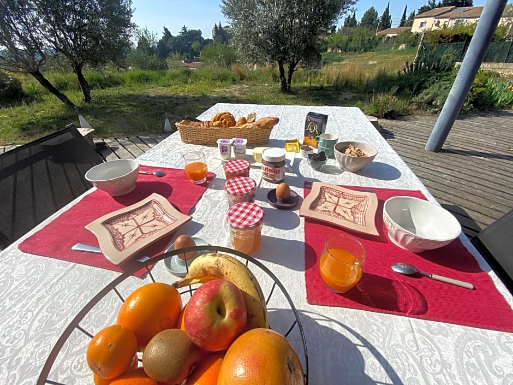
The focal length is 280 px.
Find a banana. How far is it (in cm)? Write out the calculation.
Location: (236, 277)
Edges: (196, 258), (268, 318)
Apparent size = √((268 − 196)² + (318 − 258)²) = 94 px
True size ≈ 12.2 cm
Depth = focal length × true size / apparent size = 280 × 12.2 / 94 = 36.3 cm
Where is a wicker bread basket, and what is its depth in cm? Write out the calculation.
Location: (222, 134)
Edges: (180, 134), (269, 135)
Apparent size = √((269 − 180)² + (135 − 134)²) = 89 px
True size ≈ 29.3 cm
Depth = focal length × true size / apparent size = 280 × 29.3 / 89 = 92.2 cm
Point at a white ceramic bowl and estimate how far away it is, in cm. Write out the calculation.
Location: (418, 224)
Edges: (383, 214), (459, 235)
Apparent size = √((459 − 383)² + (235 − 214)²) = 79 px
True size ≈ 15.4 cm
Depth = focal length × true size / apparent size = 280 × 15.4 / 79 = 54.6 cm
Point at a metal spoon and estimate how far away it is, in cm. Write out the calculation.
Location: (434, 276)
Edges: (392, 265), (473, 287)
Apparent size = √((473 − 392)² + (287 − 265)²) = 84 px
True size ≈ 14.1 cm
Depth = focal length × true size / apparent size = 280 × 14.1 / 84 = 47.0 cm
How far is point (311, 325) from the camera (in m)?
0.41
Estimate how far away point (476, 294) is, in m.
0.44
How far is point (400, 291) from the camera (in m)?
0.45
